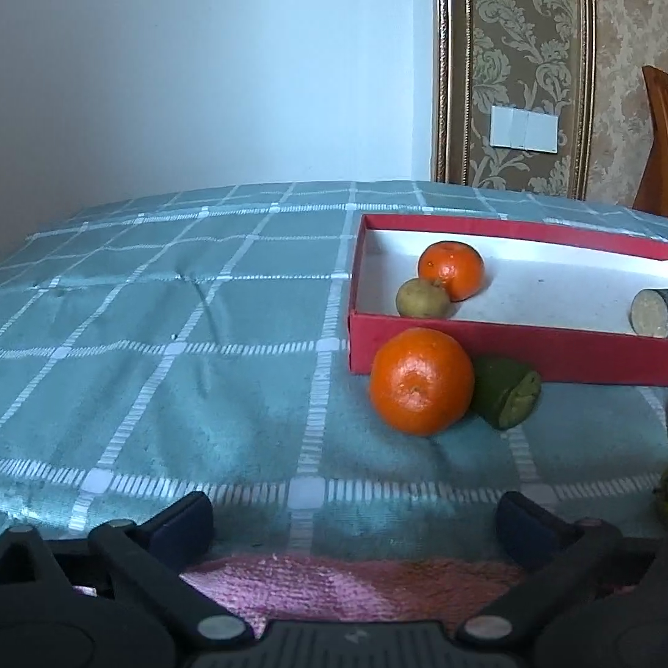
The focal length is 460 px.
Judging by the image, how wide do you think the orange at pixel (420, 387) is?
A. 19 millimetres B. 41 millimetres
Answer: B
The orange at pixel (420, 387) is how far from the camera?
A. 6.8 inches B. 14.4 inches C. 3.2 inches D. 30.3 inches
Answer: A
